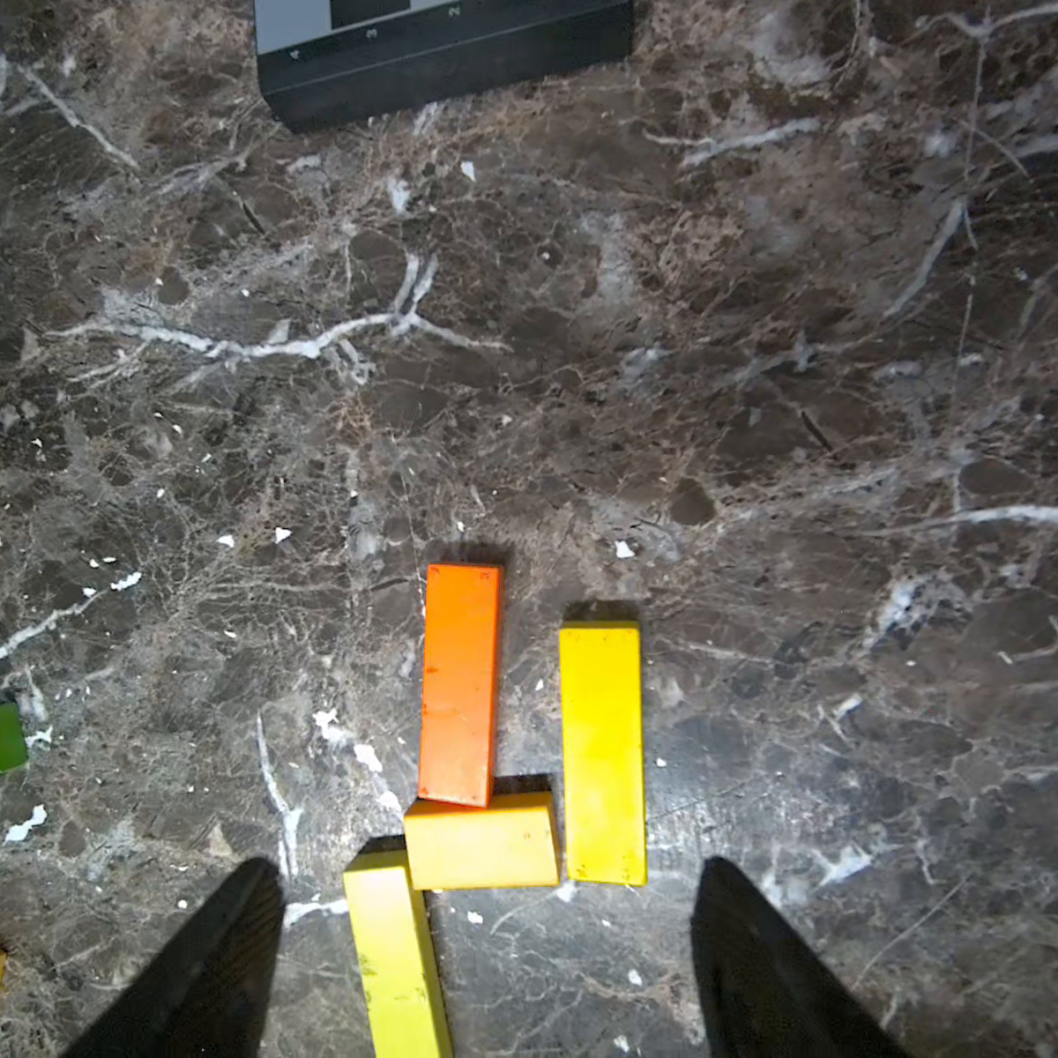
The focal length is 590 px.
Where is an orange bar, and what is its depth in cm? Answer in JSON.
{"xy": [463, 589], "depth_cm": 23.4}
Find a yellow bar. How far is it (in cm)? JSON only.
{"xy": [598, 644], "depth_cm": 22.3}
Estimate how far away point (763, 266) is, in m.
0.220
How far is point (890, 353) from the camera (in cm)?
21.2
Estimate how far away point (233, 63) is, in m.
0.265
